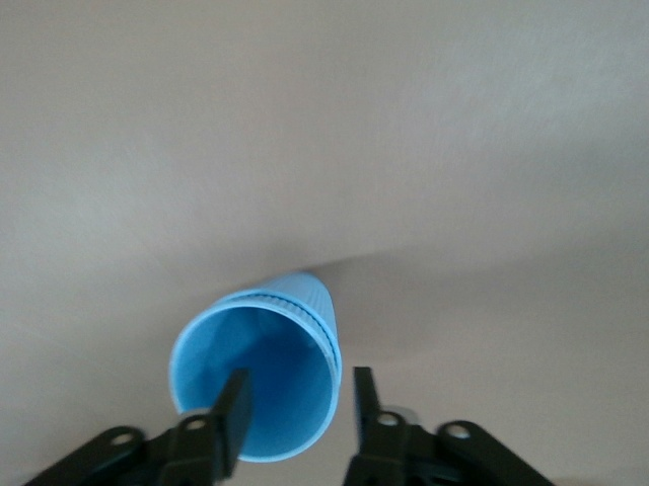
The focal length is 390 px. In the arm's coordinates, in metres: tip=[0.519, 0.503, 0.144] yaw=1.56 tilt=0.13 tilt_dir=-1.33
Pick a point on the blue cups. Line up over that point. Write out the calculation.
Blue cups: pixel (266, 376)
Spot straight below the gripper: (330, 306)
Gap right in the picture ≈ -0.036 m
Gap up in the picture ≈ -0.033 m
Picture right, in the arm's axes = (cos(yaw), sin(yaw)) = (cos(1.56), sin(1.56)) = (0.011, 1.000)
Picture up, in the arm's axes = (-sin(yaw), cos(yaw)) = (-1.000, 0.011)
Move = gap right × picture right + gap up × picture up = -0.036 × (0.011, 1.000) + (-0.033) × (-1.000, 0.011) = (0.033, -0.036) m
Goal = tip + move = (0.519, 0.503) + (0.033, -0.036) = (0.552, 0.467) m
Length of the move = √(0.033² + (-0.036)²) = 0.049 m
Lined up already (within 0.02 m)? 0.049 ≥ 0.02, so no
